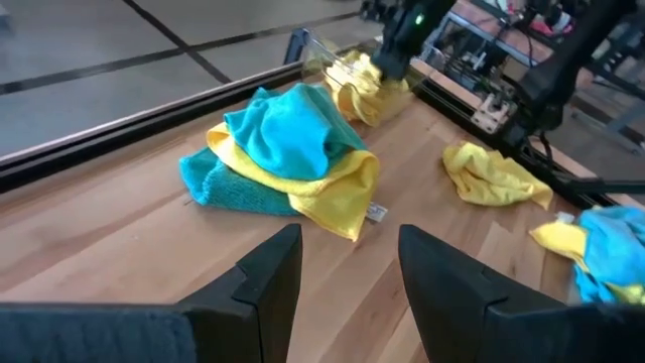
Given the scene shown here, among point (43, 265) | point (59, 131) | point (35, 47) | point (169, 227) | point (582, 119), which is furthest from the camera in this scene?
point (582, 119)

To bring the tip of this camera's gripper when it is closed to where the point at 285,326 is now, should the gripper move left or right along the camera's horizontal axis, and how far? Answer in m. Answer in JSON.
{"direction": "left", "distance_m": 0.020}

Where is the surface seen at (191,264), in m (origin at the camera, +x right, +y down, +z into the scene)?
(-0.130, 0.078, 0.318)

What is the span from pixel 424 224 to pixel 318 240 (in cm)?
16.5

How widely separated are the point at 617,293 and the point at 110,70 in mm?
2172

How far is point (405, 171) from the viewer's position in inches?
20.39

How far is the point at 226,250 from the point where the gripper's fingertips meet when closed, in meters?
0.260

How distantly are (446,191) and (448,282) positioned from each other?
47.9 centimetres

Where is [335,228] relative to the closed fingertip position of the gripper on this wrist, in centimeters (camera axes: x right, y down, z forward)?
(0.2, 3.4, 28.6)

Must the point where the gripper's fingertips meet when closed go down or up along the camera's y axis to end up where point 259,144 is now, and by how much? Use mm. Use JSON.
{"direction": "up", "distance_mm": 66}

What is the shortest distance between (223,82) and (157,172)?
1791 mm

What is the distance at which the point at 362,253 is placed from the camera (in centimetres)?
39.0

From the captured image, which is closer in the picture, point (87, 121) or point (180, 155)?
point (180, 155)

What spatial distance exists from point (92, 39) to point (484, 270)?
94.85 inches

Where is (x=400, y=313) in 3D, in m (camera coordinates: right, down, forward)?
(0.082, 0.140, 0.354)

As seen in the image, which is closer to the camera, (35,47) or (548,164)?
(548,164)

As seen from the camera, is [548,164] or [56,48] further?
[56,48]

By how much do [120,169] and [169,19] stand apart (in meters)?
2.387

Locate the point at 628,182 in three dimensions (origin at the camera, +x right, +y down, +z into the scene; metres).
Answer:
(0.527, -0.004, 0.561)

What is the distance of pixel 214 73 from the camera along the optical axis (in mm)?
2037

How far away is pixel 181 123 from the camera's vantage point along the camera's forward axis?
0.432 m

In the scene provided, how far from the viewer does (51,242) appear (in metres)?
0.290

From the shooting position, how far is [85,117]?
1.491m

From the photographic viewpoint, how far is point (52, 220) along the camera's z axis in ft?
0.996

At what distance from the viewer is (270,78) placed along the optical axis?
0.543 m

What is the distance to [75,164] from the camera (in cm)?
34.5

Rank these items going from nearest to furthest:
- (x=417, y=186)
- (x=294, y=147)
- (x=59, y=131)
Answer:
(x=294, y=147)
(x=417, y=186)
(x=59, y=131)
